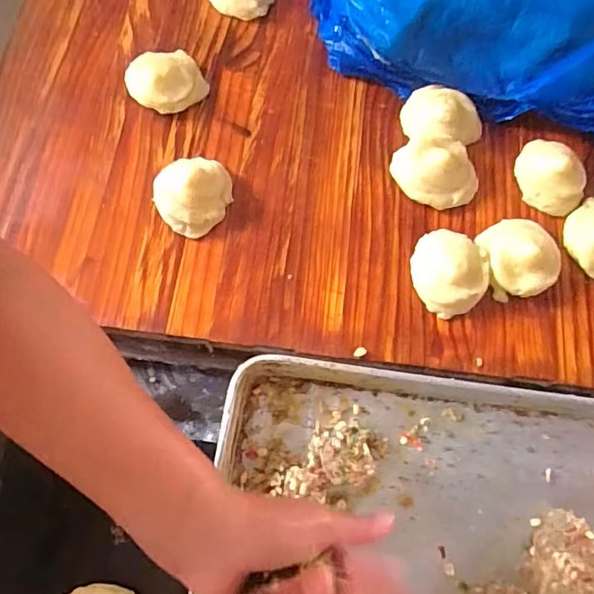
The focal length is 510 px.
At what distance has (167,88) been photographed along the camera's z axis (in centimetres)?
54.8

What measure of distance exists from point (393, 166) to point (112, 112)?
321 millimetres

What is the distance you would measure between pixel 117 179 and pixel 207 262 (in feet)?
0.44

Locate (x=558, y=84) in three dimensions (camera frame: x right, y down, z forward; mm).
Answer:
(287, -234, 548)

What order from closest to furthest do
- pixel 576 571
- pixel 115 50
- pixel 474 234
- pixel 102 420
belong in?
1. pixel 102 420
2. pixel 576 571
3. pixel 474 234
4. pixel 115 50

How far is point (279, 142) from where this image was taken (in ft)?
1.87

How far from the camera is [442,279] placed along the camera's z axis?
48.2 centimetres

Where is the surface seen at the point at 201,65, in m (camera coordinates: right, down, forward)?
(-0.113, -0.274, 0.602)

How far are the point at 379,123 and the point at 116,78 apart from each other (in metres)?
0.30

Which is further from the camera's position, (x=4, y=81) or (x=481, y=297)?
(x=4, y=81)

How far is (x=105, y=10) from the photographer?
62.4cm

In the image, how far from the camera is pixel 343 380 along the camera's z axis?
472 millimetres

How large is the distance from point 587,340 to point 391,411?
210mm

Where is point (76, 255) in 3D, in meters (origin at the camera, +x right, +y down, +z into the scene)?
(-0.224, -0.043, 0.524)

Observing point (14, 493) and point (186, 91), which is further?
point (186, 91)

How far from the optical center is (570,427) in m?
0.49

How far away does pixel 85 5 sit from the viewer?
627mm

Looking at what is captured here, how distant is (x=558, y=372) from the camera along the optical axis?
48.7cm

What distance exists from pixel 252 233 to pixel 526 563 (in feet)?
1.32

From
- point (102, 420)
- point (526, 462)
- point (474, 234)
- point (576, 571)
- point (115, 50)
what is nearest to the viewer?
point (102, 420)

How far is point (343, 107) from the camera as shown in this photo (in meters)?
0.58

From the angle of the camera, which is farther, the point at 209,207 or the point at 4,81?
the point at 4,81

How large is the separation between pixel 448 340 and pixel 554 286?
0.13m
